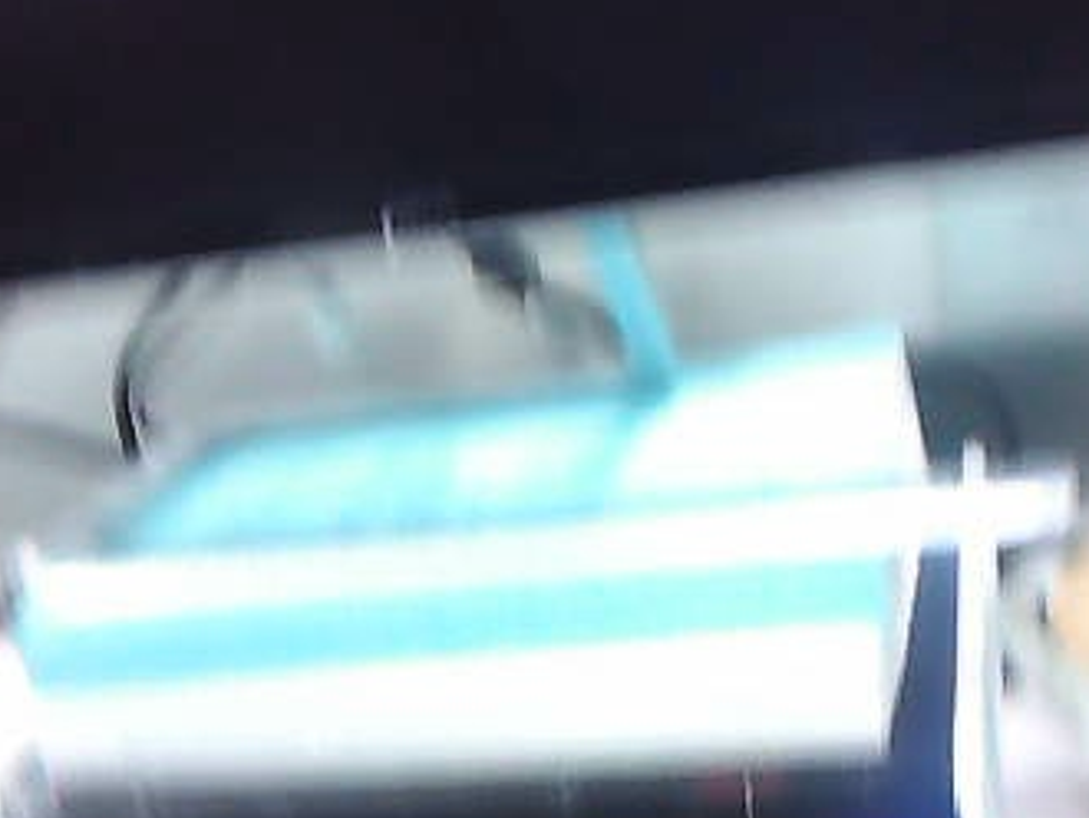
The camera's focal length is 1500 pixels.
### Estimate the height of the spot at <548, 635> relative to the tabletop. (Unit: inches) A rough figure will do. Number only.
3

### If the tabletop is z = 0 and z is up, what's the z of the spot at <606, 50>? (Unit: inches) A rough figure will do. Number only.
9

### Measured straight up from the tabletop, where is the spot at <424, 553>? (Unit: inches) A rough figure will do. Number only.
4

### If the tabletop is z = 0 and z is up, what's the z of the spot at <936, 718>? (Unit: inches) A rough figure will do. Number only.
2

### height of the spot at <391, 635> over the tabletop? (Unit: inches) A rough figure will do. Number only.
3

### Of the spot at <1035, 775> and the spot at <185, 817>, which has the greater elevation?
spot at <185, 817>

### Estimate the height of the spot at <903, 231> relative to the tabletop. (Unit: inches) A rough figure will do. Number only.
5

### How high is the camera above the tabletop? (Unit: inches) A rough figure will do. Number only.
10

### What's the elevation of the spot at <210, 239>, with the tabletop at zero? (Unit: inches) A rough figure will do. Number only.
7

